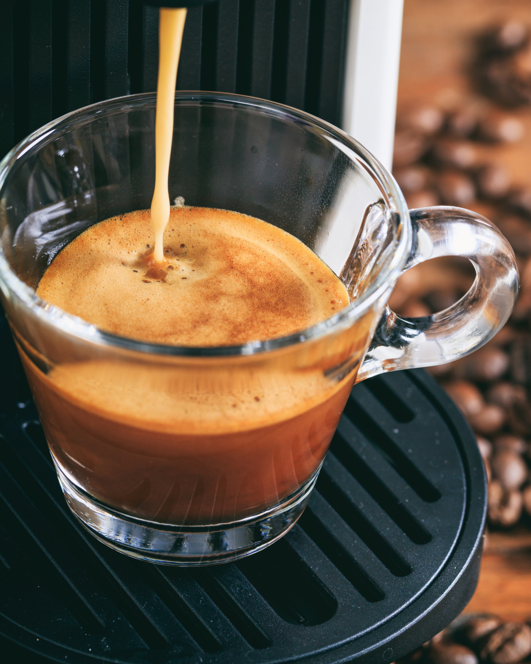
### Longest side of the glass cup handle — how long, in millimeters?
30 mm

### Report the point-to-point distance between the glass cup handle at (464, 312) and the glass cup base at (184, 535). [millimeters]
53 mm

